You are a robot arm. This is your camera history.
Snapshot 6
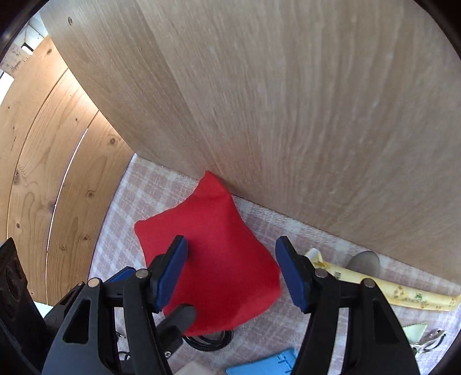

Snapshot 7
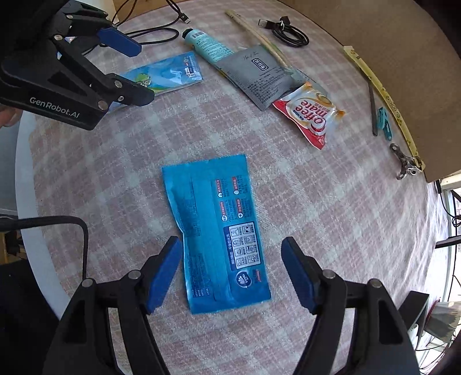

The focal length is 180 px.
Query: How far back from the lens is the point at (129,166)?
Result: 5.3 inches
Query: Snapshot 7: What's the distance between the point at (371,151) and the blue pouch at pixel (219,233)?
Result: 8.2 inches
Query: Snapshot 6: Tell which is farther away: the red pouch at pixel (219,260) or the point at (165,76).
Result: the red pouch at pixel (219,260)
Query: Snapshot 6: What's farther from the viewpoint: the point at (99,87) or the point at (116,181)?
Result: the point at (116,181)
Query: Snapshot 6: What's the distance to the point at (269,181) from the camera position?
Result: 4.4 inches
